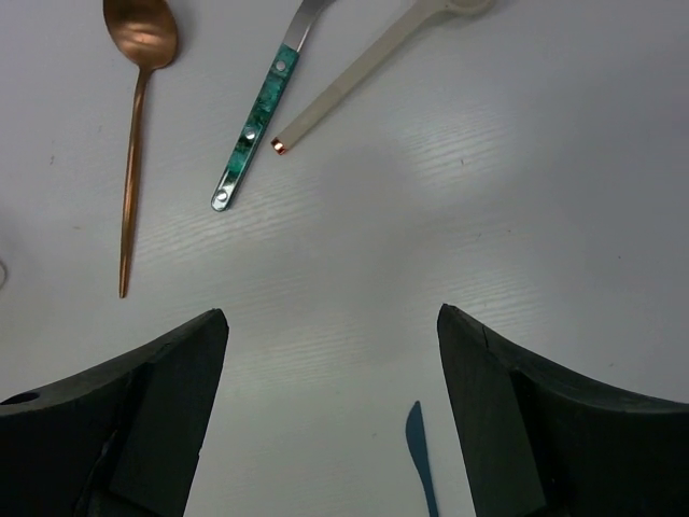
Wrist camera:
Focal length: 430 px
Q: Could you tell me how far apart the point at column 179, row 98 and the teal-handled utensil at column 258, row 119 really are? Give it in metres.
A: Approximately 0.060m
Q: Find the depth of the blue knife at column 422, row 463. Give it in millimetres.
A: Approximately 323mm
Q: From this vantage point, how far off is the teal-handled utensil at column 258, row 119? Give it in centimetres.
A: Approximately 27.4cm
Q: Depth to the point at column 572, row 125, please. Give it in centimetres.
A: Approximately 26.7cm
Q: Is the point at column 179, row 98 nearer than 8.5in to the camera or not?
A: No
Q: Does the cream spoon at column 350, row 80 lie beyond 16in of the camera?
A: No
